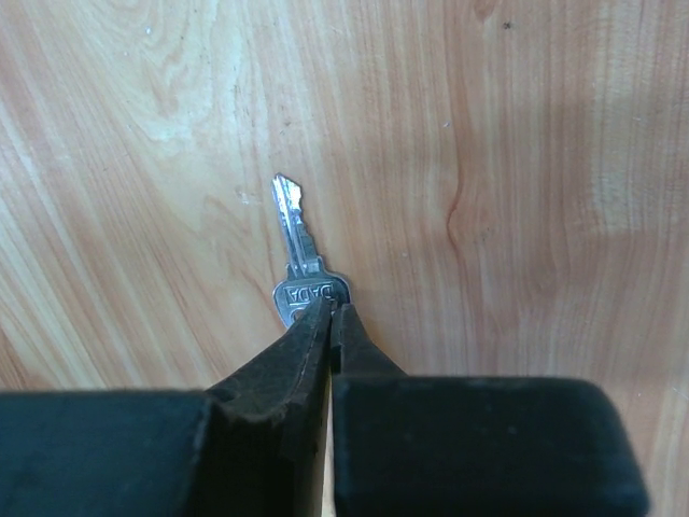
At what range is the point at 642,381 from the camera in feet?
0.51

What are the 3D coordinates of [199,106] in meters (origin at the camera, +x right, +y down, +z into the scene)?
(-0.041, -0.044, 0.132)

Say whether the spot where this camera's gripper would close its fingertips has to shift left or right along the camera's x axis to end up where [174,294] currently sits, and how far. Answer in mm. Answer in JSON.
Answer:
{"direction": "left", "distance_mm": 56}

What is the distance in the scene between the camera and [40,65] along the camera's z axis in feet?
0.43

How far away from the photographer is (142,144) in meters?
0.14

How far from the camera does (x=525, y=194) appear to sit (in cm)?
13.1

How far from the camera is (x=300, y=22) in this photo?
0.389ft

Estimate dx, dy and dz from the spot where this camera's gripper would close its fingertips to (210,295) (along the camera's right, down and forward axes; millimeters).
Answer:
(-43, -4, 12)

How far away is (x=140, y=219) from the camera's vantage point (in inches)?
5.96

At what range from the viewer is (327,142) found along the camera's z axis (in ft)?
0.43

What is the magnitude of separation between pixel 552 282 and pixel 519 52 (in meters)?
0.07

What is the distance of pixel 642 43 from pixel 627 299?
0.07 m

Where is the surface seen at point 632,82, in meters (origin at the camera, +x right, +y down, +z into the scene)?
(0.073, -0.044, 0.114)

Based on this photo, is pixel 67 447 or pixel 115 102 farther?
pixel 115 102

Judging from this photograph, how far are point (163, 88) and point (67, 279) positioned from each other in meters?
0.08

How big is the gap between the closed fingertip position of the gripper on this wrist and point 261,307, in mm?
28

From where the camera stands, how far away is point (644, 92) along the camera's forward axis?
0.378 feet

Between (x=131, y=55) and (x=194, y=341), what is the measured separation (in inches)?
3.86

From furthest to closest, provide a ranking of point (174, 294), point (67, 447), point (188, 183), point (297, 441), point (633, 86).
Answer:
point (174, 294), point (188, 183), point (633, 86), point (297, 441), point (67, 447)

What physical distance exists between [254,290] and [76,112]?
0.08 metres

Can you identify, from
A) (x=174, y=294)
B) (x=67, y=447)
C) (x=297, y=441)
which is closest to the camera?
(x=67, y=447)

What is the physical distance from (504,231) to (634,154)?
0.04 meters

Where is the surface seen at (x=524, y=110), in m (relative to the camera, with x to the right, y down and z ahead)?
(0.048, -0.039, 0.121)

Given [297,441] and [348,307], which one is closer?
[297,441]

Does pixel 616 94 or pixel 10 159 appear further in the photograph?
pixel 10 159

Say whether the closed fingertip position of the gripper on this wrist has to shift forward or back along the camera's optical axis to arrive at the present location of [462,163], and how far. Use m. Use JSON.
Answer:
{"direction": "back", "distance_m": 0.020}

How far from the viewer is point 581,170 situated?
0.13 m
